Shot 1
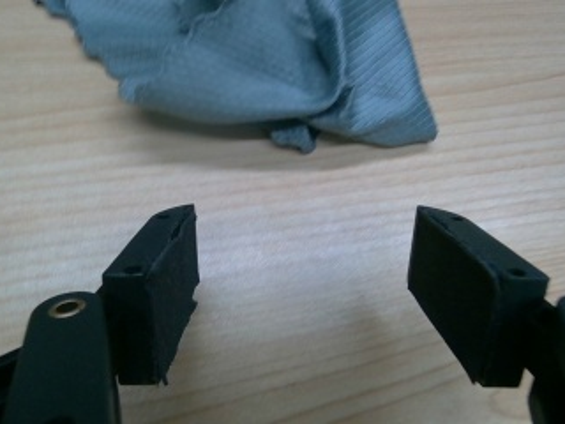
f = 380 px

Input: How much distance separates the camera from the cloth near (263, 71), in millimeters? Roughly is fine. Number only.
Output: 141
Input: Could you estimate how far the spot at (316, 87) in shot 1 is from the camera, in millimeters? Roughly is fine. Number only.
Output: 148
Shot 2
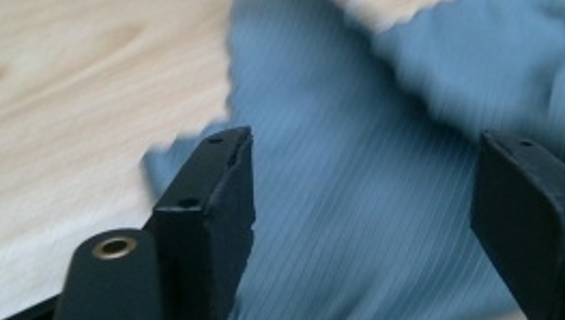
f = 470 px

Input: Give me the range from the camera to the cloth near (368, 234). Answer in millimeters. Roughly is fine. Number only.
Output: 146
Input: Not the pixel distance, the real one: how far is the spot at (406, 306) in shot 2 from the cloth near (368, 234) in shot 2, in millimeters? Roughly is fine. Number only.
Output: 24
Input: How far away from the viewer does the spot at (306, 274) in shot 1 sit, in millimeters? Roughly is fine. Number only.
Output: 121
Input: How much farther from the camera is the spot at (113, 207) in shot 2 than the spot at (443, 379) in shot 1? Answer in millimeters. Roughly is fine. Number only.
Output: 38
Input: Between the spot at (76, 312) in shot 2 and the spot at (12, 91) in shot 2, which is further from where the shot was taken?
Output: spot at (12, 91) in shot 2
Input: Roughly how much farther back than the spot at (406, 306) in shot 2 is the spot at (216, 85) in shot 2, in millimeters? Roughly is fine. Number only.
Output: 38
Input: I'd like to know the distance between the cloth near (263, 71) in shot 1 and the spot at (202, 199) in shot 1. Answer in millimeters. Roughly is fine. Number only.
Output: 53
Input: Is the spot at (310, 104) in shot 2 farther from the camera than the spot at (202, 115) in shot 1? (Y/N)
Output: Y.
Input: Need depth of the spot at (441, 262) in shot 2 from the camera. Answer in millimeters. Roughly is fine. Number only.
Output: 143
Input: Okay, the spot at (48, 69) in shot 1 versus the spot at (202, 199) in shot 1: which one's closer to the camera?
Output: spot at (202, 199) in shot 1
